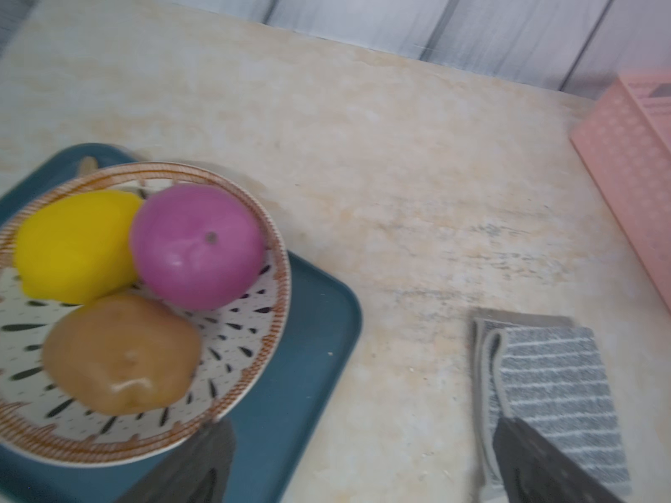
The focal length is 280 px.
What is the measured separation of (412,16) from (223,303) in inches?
16.74

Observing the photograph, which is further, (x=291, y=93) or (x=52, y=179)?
(x=291, y=93)

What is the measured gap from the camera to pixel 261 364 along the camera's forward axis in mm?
196

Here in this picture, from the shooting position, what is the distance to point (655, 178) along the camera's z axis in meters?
0.292

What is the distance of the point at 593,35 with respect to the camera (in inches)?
15.18

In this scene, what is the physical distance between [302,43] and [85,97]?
0.826ft

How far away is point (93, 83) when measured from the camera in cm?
31.5

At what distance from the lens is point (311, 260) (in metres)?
0.269

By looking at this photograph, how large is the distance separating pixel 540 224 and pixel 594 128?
15.6 centimetres

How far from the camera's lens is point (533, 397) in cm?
23.9

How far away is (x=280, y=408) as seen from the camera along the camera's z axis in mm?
218

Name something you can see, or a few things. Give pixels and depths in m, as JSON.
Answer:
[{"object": "lemon", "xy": [74, 248], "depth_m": 0.194}, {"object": "patterned plate", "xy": [227, 331], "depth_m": 0.227}, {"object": "potato", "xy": [117, 352], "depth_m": 0.172}, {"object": "purple onion", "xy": [196, 244], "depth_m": 0.183}]

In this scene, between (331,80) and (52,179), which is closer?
(52,179)

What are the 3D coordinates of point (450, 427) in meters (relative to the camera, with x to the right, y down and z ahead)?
(0.097, 0.140, 0.228)

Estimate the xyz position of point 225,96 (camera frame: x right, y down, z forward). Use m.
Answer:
(-0.123, -0.164, 0.333)

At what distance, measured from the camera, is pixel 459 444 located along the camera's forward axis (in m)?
0.225

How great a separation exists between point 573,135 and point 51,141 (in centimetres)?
61.1

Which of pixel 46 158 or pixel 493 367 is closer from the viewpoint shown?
pixel 493 367
